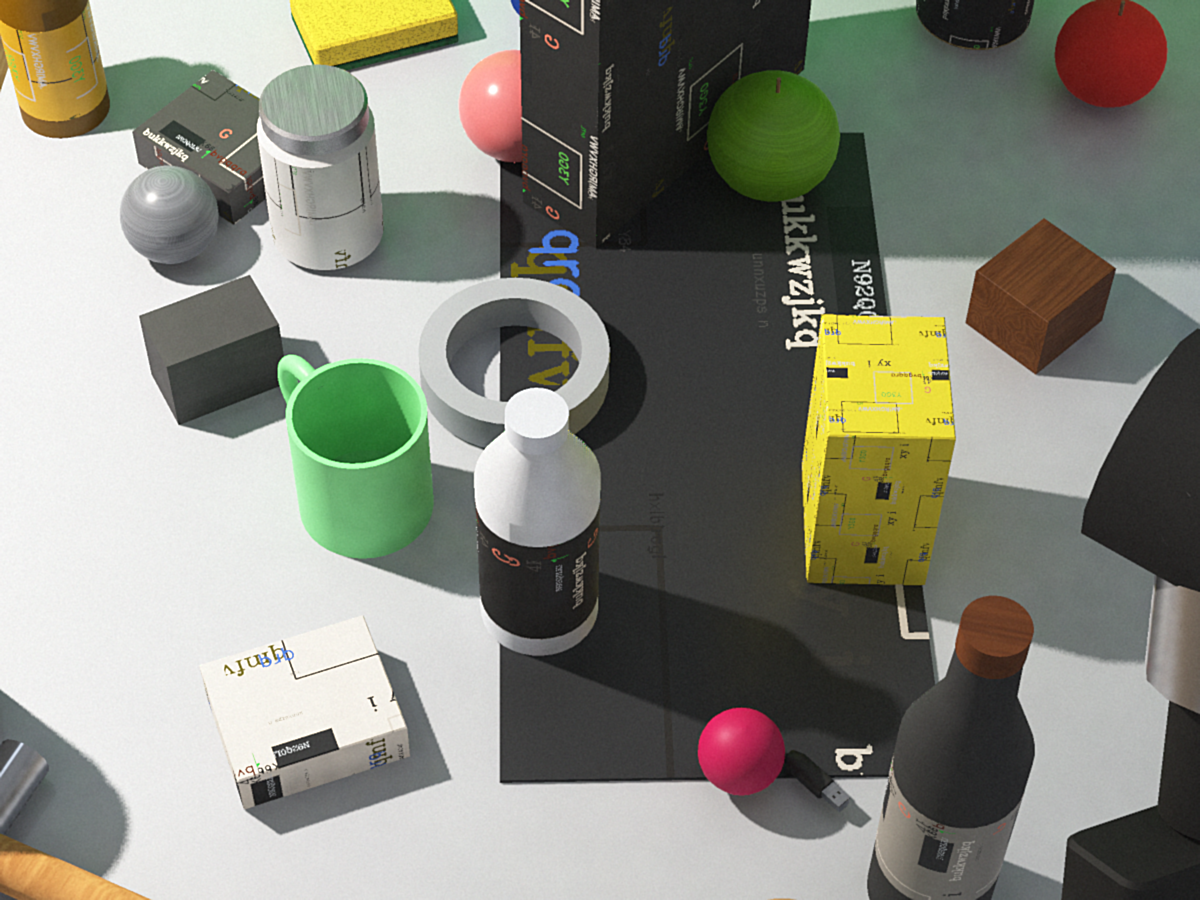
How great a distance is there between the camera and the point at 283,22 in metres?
1.529

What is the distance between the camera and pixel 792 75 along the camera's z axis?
4.609ft

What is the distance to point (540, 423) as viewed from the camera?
1122mm

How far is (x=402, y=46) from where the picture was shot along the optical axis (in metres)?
1.504

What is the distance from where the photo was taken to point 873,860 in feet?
3.729

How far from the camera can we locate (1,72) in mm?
2567

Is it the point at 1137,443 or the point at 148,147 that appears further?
the point at 148,147

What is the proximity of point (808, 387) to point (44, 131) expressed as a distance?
49.7 cm

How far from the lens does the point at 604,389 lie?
1333 millimetres

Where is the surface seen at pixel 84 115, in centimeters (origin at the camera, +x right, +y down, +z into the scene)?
(-31.4, -20.4, 145.6)

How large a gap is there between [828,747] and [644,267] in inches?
13.21

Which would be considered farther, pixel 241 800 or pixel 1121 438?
pixel 241 800

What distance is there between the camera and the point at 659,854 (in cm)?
117.0

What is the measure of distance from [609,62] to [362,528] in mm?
287

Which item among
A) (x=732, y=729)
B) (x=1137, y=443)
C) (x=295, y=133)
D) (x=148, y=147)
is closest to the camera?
(x=1137, y=443)

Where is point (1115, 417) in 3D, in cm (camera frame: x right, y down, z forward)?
(28.9, -1.8, 134.1)

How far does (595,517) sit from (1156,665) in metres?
0.398
